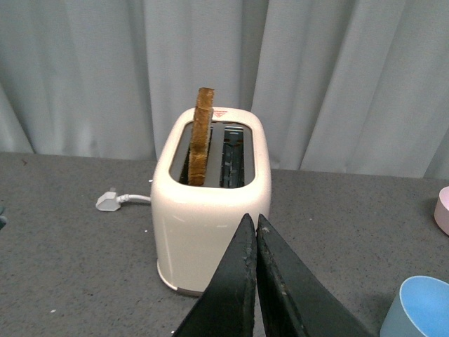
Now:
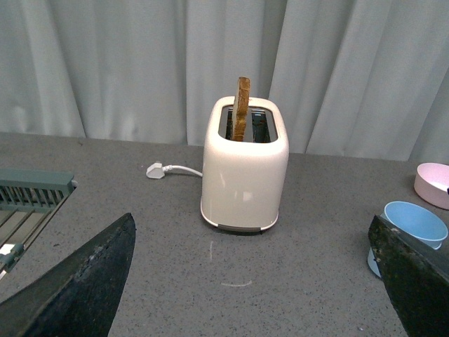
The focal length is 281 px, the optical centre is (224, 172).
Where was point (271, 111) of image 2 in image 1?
[250, 130]
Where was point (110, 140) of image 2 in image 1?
[63, 157]
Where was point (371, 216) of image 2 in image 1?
[382, 262]
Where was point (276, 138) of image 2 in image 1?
[253, 178]
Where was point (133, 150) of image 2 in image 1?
[88, 169]
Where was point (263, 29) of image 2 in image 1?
[242, 17]
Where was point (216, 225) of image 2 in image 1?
[175, 288]
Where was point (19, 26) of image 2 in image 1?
out of view
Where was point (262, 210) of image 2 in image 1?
hidden
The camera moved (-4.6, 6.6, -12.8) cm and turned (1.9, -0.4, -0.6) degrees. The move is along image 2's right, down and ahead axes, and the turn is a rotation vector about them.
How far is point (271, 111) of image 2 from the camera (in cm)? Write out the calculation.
Match in image 1: (250, 130)
Lens distortion: small
With the camera's turn undone = (250, 130) rotated by (-1.9, 0.4, 0.6) degrees = (252, 140)
Parallax in y = 140 − 111 = 29 px
Pixels from centre = 140 − 172 = -32 px
Depth = (focal length × move down − pixels from centre × move ahead) / parallax = (281 × 6.6 − (-32) × (-12.8)) / 29 = (1854.6 − 409.6) / 29 = 1445 / 29 = 49.8 cm
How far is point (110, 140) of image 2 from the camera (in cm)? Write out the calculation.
Match in image 1: (63, 157)
Lens distortion: small
With the camera's turn undone = (63, 157) rotated by (-1.9, 0.4, 0.6) degrees = (66, 165)
Parallax in x = 66 − 110 = -44 px
Pixels from centre = 66 − 224 = -158 px
Depth = (focal length × move right − pixels from centre × move ahead) / parallax = (281 × (-4.6) − (-158) × (-12.8)) / (-44) = (-1292.6 − 2022.4) / (-44) = -3315 / (-44) = 75.3 cm
